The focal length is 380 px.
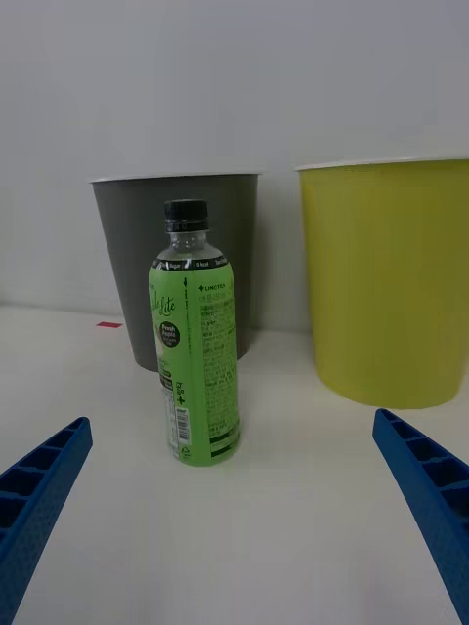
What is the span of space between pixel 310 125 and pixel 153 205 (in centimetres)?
23.8

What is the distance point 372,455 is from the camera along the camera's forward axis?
31.7 centimetres

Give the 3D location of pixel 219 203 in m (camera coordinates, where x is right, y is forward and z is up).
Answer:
(-0.014, 0.401, 0.115)

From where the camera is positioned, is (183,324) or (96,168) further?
(96,168)

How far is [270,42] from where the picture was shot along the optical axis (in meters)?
0.466

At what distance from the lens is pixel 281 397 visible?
1.349ft

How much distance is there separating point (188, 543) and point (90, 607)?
63 millimetres

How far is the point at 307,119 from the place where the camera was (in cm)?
48.1

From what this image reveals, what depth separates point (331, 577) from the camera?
220mm

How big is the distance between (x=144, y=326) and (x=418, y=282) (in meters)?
0.301

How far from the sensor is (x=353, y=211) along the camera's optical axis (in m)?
0.328

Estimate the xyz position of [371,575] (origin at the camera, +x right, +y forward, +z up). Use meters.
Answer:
(0.080, 0.220, -0.152)

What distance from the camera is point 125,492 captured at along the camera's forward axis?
291 mm

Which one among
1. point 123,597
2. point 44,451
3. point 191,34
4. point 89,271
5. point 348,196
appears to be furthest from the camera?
point 89,271

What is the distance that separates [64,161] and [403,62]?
1.669 ft

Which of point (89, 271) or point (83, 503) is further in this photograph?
point (89, 271)

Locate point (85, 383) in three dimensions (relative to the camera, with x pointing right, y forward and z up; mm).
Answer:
(-178, 461, -84)

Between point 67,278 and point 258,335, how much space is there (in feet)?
1.263

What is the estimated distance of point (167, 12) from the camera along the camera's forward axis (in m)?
0.493

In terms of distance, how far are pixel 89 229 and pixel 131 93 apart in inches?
9.01

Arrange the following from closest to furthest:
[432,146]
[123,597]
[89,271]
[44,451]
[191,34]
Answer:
[44,451], [123,597], [432,146], [191,34], [89,271]

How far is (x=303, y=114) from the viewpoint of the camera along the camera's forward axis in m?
0.480
